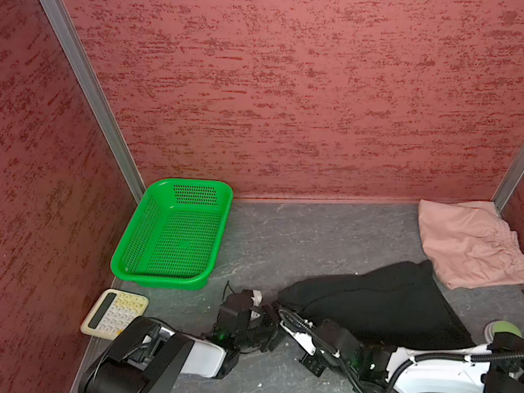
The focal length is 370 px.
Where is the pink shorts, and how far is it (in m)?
(465, 243), 1.087 m
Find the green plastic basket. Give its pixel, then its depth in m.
(174, 236), 1.136 m
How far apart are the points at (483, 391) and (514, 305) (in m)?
0.649
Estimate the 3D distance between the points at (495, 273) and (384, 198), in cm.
42.8
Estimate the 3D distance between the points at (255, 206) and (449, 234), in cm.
61.9
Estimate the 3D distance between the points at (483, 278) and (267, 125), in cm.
72.7
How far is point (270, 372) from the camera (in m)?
0.881
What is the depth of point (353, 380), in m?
0.637
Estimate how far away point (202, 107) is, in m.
1.001
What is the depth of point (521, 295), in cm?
103.8
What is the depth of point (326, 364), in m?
0.724
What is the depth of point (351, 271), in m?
1.063
